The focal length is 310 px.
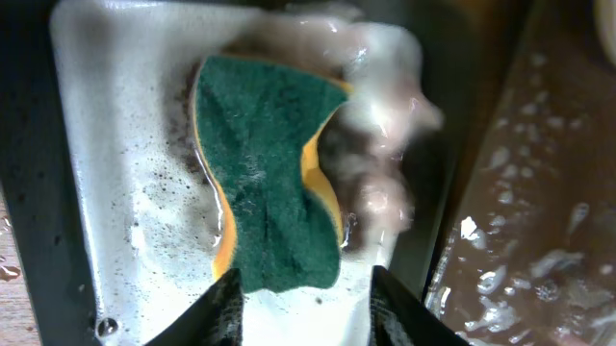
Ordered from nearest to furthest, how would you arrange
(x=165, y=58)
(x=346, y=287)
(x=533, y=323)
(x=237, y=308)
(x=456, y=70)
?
(x=237, y=308) → (x=165, y=58) → (x=456, y=70) → (x=346, y=287) → (x=533, y=323)

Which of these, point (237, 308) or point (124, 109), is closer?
point (237, 308)

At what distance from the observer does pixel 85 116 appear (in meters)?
0.149

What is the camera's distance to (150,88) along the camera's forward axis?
149mm

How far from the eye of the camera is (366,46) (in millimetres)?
157

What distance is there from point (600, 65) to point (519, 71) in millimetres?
51

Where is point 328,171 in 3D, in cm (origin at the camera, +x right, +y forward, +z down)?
(1.1, 17.6, -0.1)

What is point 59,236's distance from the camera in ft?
0.544

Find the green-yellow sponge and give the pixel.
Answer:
[274,183]

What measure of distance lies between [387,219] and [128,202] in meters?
0.148

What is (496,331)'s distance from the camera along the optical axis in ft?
0.796

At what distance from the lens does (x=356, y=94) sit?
0.538 feet

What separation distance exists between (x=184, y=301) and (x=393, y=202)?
0.465 feet

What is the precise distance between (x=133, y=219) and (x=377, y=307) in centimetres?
14.2

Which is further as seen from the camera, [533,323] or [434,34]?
[533,323]

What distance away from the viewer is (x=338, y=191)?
181mm

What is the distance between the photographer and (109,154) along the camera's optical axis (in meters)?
0.156

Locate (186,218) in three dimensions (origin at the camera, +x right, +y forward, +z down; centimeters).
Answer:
(-6.8, 17.4, 2.5)
